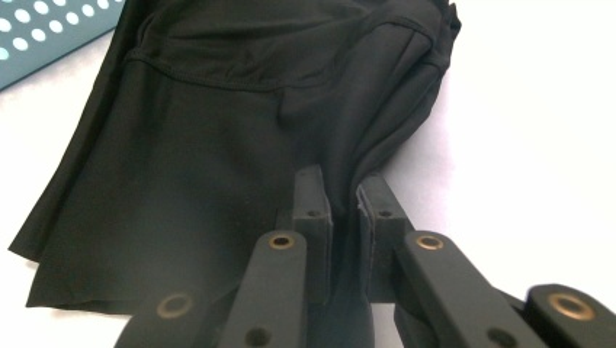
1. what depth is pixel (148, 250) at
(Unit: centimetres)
approximately 15.8 cm
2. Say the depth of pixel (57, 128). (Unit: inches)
approximately 8.5 in
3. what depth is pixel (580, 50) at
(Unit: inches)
approximately 7.6 in
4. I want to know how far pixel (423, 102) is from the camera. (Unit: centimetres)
approximately 15.9 cm
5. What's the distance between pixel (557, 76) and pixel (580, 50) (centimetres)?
approximately 3.1 cm
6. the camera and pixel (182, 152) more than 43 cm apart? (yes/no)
no
